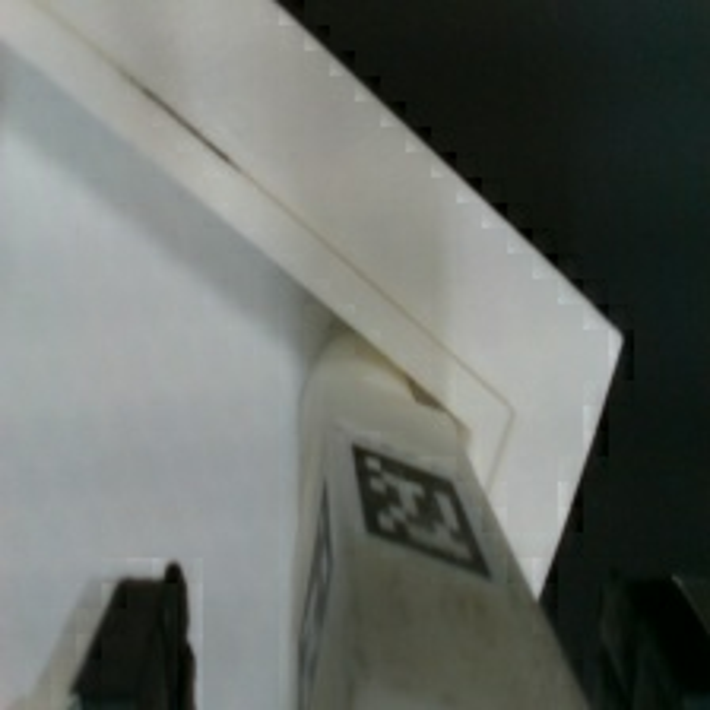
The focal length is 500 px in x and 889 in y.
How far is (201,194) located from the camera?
0.342 ft

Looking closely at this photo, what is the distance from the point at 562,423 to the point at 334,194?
6.3 cm

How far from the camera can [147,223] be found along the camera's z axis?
5.07 inches

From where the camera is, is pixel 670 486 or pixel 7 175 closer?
pixel 7 175

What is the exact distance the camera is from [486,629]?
0.216 ft

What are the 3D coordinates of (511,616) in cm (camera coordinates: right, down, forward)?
(2.1, 2.1, 6.9)

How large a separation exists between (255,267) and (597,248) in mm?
97

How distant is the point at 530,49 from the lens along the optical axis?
13.5 centimetres

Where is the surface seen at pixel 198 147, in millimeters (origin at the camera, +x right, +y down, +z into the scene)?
(-33, -23, 103)

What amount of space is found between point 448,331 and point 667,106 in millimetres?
80

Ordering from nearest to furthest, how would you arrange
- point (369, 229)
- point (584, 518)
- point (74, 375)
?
1. point (369, 229)
2. point (74, 375)
3. point (584, 518)

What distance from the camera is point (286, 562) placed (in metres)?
0.146

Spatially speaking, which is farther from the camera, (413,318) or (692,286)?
(692,286)

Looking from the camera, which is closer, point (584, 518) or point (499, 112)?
point (499, 112)

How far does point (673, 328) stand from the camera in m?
0.151

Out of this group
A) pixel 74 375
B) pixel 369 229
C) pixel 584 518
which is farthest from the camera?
pixel 584 518

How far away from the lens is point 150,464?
13.8cm

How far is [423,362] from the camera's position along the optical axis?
115 mm

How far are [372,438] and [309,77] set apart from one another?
0.144ft

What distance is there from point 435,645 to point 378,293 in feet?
0.189

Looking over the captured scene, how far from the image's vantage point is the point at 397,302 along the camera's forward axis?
11.2cm

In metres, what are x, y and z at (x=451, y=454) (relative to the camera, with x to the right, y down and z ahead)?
(0.019, 0.012, 0.103)
